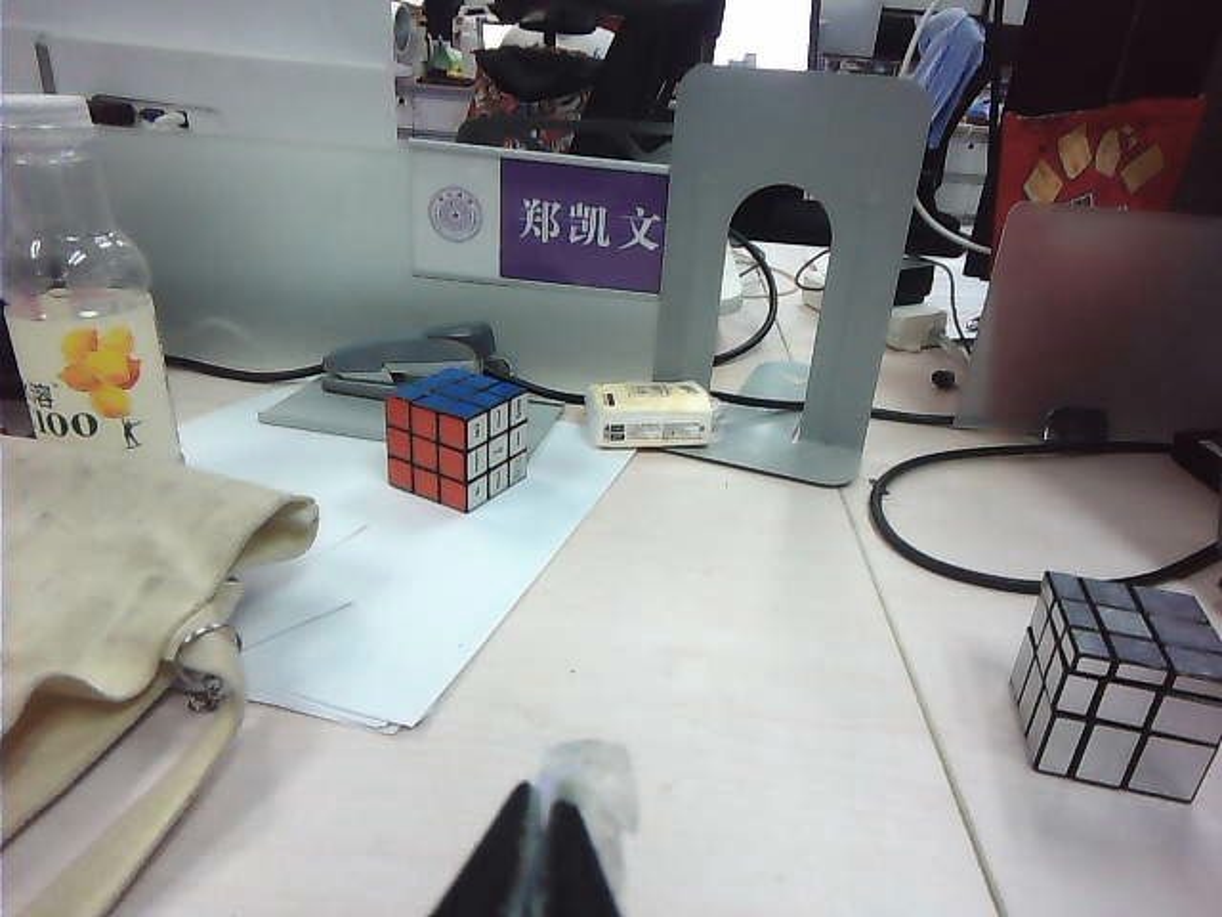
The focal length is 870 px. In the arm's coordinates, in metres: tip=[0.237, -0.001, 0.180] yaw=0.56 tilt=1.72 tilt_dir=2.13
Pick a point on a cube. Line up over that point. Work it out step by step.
Cube: at (453, 434)
Spot straight below the gripper: below the image
Gap right in the image ≈ -0.082 m
Gap up in the image ≈ 0.357 m
Image right, in the arm's axes = (cos(yaw), sin(yaw)) = (cos(0.56), sin(0.56)) = (0.847, 0.531)
Image up, in the arm's axes = (-sin(yaw), cos(yaw)) = (-0.531, 0.847)
Move = gap right × image right + gap up × image up = -0.082 × (0.847, 0.531) + 0.357 × (-0.531, 0.847) = (-0.259, 0.259) m
New position = tip + move = (0.237, -0.001) + (-0.259, 0.259) = (-0.022, 0.258) m
Distance to move = √((-0.259)² + 0.259²) = 0.366 m
Lined up before the move (within 0.02 m)? 0.366 ≥ 0.02, so no
